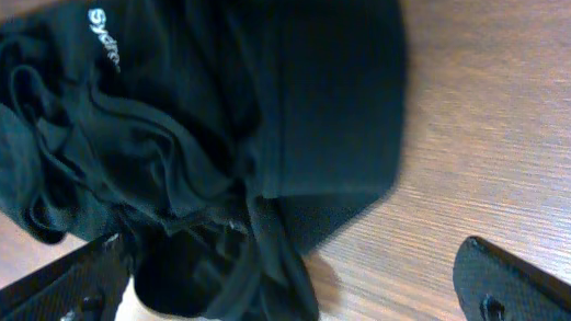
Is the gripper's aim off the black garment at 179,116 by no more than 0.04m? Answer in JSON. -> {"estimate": false}
